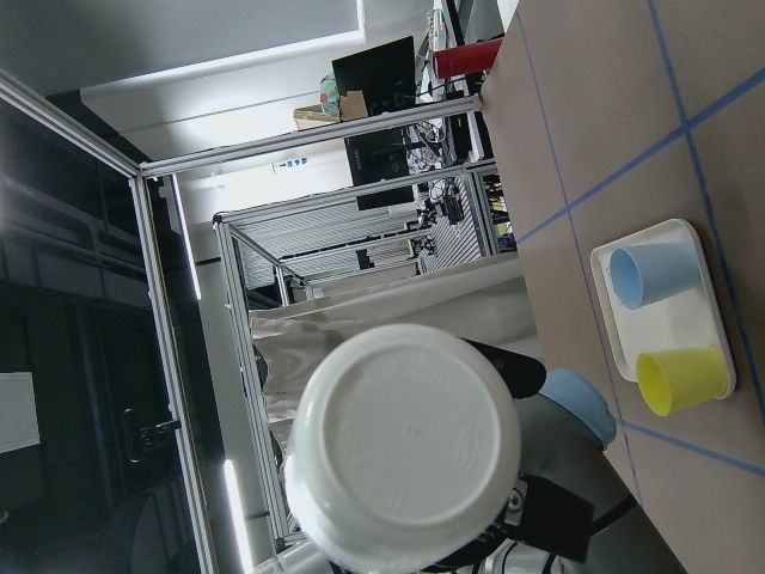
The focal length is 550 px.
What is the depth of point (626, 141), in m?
0.763
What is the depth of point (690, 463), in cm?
77.8
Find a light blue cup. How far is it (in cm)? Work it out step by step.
Location: (649, 274)
Edge pixels: (650, 245), (659, 299)
Apparent span = √((659 − 650)² + (299 − 245)²) = 55 px
Physical span ≈ 6.5 cm
Distance = focal length × physical span ÷ apparent span = 550 × 6.5 ÷ 55 = 65.0 cm
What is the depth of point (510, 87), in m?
1.198
